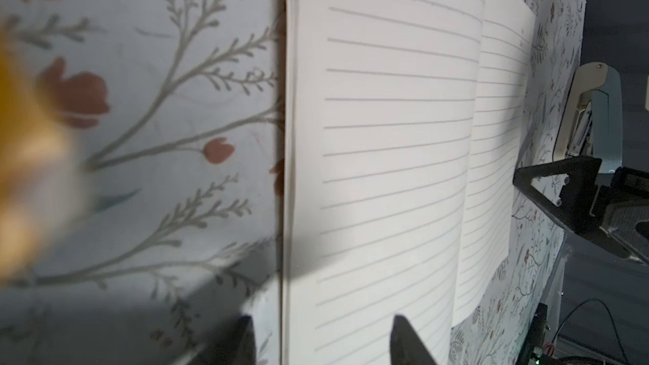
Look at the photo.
Which way, up or down in the wrist camera picture, should the jaws move so they point straight at the notebook?
Up.
Along the approach vector, what's the offset from the TCP to the notebook, in metres? A rough figure will do.
~0.07 m.
The notebook: left or right of the hand?
Right.
